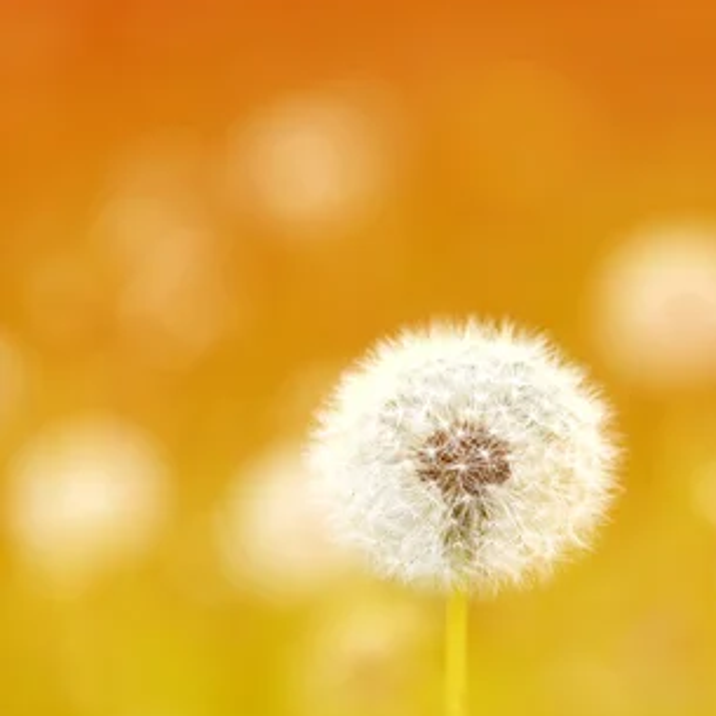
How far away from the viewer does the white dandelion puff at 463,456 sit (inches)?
17.9
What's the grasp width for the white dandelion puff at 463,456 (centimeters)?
4.3
